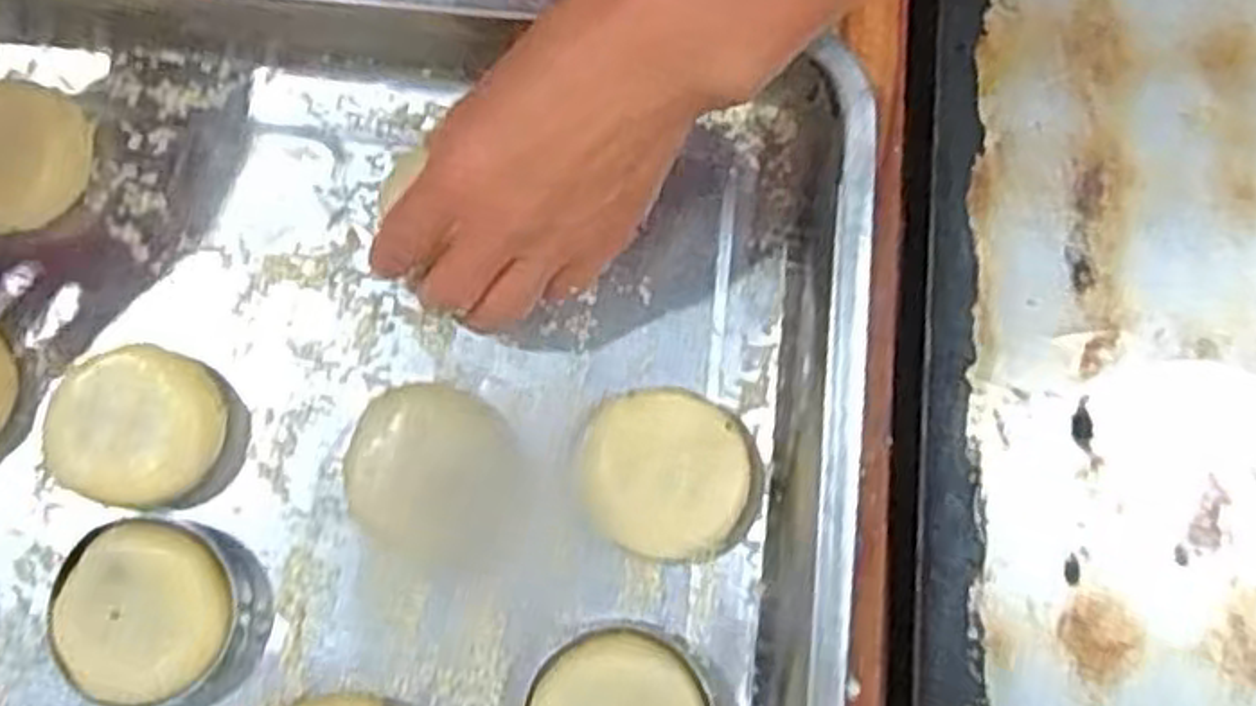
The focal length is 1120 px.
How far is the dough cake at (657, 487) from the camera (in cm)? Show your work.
Edge pixels: (576, 476), (761, 476)
Actual span: about 6.7 cm
Span in pixels = 761 - 576 = 185 px
Distance from the camera = focal length * actual span / span in pixels = 1120 * 6.7 / 185 = 40.6 cm
